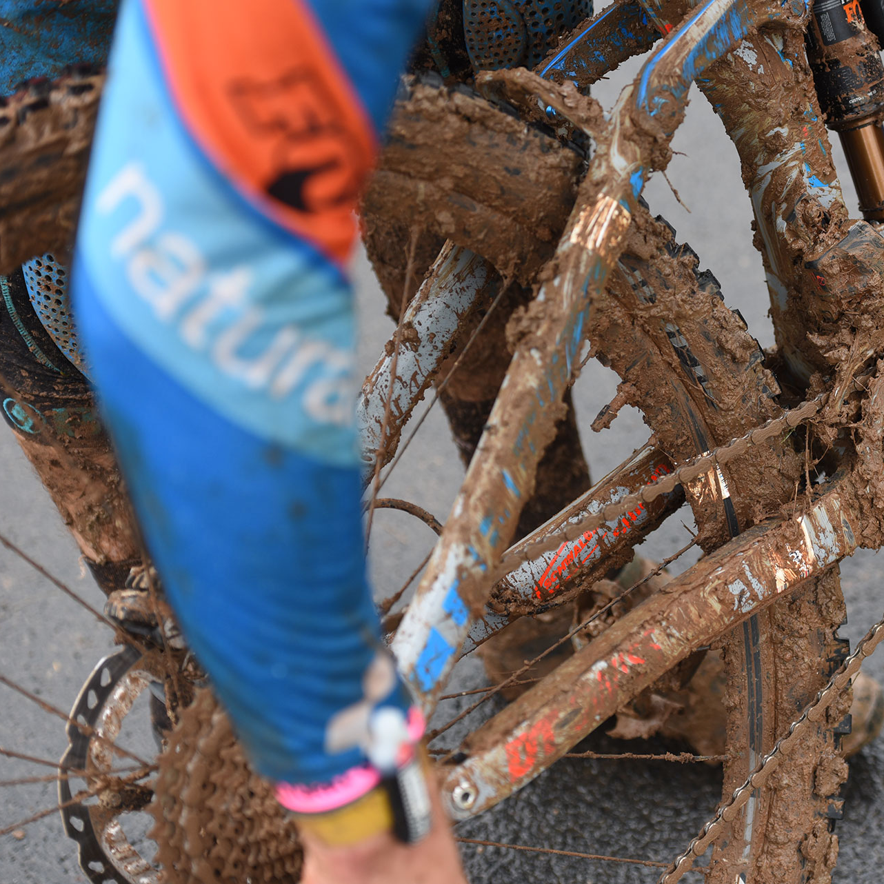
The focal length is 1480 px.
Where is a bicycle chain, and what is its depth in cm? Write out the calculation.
Position in the image: (667, 483)
Opposite edges: (495, 578), (829, 398)
Apparent size = √((829 − 495)² + (578 − 398)²) = 379 px
Actual size ≈ 21.3 cm
Distance = focal length × actual size ÷ apparent size = 1480 × 21.3 ÷ 379 = 83.2 cm
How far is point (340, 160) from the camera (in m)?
0.55
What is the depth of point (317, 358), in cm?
55.0
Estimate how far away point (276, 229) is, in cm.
53.7
